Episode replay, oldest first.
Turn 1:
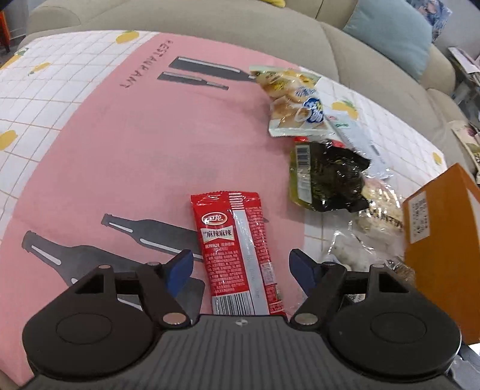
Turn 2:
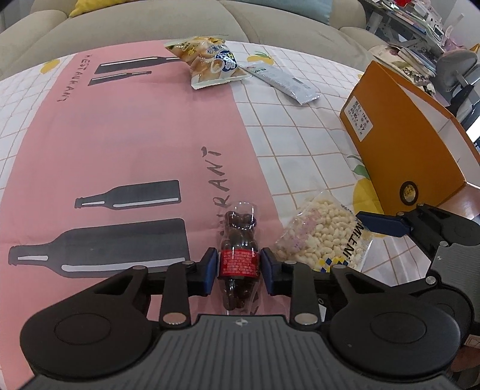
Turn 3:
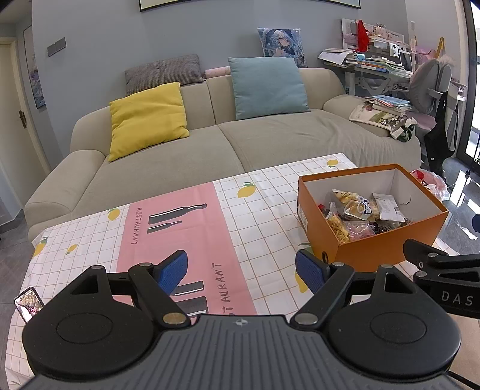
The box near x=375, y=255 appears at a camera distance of 347mm.
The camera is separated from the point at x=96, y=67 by 1114mm.
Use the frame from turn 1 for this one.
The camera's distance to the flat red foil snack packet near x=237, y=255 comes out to 174mm.
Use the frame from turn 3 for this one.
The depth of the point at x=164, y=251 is 511mm.
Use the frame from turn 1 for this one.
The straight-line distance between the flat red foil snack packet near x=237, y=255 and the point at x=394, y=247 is 213mm.
